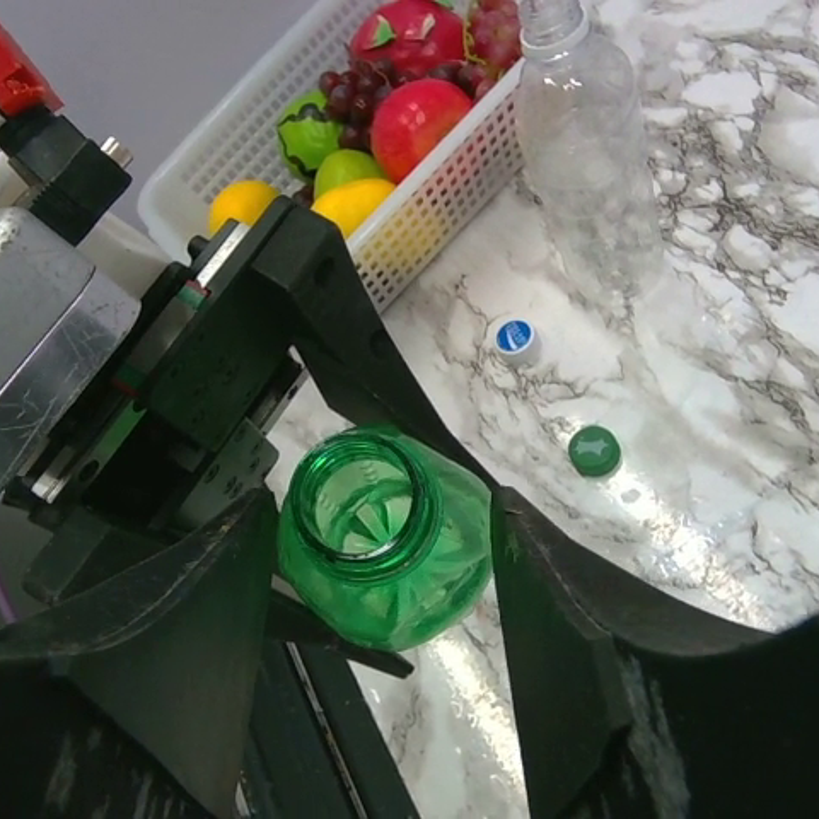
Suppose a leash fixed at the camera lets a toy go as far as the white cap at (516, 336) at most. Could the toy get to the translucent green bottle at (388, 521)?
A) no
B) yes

B

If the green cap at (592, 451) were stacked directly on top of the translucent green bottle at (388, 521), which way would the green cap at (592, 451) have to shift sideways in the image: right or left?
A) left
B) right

A

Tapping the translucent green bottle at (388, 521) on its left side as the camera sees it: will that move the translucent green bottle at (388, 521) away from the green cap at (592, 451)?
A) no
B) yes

A

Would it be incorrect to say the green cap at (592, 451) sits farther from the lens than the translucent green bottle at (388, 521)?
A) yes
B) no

B

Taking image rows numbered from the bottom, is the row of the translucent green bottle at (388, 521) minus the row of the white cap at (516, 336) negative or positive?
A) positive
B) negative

B

